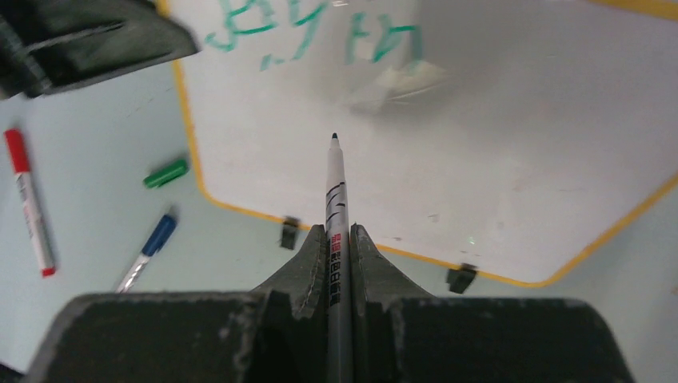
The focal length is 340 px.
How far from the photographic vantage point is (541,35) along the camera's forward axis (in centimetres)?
15.2

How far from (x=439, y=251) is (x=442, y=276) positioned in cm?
4.9

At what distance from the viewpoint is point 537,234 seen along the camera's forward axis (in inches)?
9.39

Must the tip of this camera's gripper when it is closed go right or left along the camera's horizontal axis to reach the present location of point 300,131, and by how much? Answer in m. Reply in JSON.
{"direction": "left", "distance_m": 0.026}

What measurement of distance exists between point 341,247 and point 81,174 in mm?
329

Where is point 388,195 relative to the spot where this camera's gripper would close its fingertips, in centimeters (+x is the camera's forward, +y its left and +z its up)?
(9.8, -3.4, 1.5)

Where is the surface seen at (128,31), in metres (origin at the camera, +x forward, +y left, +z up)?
(0.181, 0.114, 0.087)

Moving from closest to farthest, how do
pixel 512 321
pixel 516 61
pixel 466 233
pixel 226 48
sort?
pixel 512 321, pixel 516 61, pixel 226 48, pixel 466 233

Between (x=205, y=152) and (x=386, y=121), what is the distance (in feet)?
0.46

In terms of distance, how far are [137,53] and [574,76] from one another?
22.7 centimetres

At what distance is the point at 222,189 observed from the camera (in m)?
0.28

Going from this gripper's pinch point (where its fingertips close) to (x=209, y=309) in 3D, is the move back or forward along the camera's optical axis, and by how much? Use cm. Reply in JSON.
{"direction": "back", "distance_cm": 11.6}

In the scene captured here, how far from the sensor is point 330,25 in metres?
0.17

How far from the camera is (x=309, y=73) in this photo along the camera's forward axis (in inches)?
7.51

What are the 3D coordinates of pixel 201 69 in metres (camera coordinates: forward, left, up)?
(0.205, 0.084, 0.075)

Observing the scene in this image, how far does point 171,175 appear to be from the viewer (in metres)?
0.32

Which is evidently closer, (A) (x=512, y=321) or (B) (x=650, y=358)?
(A) (x=512, y=321)

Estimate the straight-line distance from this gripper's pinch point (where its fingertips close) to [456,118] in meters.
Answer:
0.10

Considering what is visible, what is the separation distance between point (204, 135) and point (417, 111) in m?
0.15

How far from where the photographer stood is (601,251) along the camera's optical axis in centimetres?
30.9

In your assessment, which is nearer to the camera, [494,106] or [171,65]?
[494,106]

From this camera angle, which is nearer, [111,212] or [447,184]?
[447,184]

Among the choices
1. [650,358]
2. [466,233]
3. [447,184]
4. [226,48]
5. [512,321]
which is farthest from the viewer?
[650,358]

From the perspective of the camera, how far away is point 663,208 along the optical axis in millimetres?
306

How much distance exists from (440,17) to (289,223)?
198 millimetres

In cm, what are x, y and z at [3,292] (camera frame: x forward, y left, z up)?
(32.7, 32.4, -9.5)

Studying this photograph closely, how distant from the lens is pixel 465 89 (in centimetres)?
17.8
